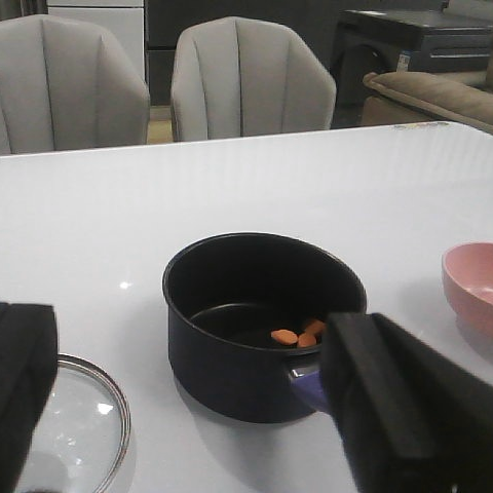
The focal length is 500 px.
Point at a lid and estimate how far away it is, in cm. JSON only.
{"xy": [80, 439], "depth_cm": 39.2}
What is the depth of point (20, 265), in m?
0.59
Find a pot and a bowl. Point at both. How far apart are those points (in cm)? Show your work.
Pot: at (235, 287), depth ~ 51.6 cm
Bowl: at (480, 271), depth ~ 54.6 cm
Difference in the image plane ~ 26.5 cm
Depth difference = 54.6 - 51.6 = 3.0 cm
Distance = sqrt(difference in the image plane**2 + depth difference**2) = sqrt(26.5**2 + 3.0**2) = 26.7 cm
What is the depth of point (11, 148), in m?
1.30
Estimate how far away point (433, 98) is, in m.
1.66
